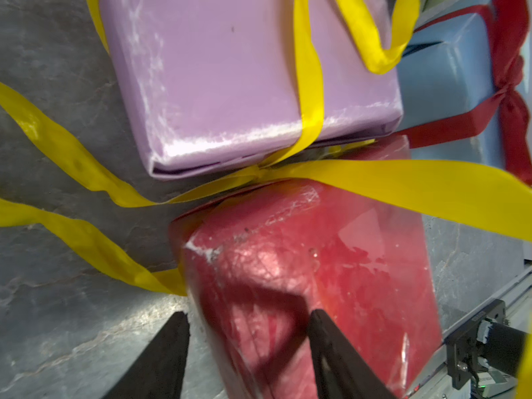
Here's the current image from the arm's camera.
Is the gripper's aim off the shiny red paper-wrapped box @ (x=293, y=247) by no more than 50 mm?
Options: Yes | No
Yes
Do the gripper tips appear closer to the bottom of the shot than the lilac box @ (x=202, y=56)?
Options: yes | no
yes
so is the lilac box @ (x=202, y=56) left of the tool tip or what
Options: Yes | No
Yes
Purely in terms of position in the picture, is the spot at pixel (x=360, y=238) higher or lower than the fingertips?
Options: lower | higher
higher
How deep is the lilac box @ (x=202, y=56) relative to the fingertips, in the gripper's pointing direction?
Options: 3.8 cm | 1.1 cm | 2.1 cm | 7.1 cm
2.1 cm
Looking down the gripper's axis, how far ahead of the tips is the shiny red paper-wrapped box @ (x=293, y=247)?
0.8 cm.
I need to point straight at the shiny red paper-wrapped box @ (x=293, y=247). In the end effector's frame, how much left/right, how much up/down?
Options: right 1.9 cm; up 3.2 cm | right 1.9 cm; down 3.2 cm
right 1.9 cm; up 3.2 cm
